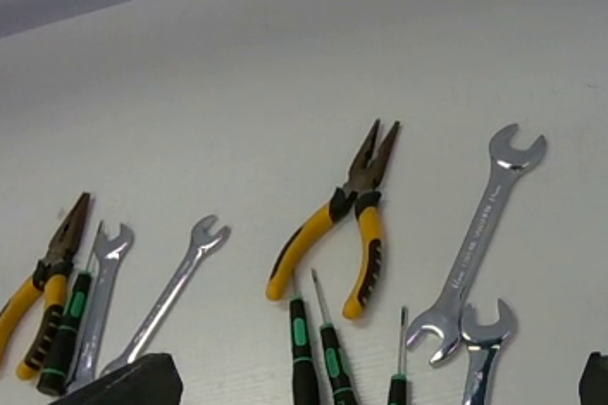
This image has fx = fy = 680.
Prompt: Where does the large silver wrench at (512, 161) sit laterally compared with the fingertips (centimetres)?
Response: right by 9.2

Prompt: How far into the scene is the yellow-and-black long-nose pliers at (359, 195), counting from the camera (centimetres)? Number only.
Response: 47.6

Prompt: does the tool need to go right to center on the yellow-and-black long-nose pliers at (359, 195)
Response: no

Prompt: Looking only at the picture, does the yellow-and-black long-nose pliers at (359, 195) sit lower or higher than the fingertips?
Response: higher

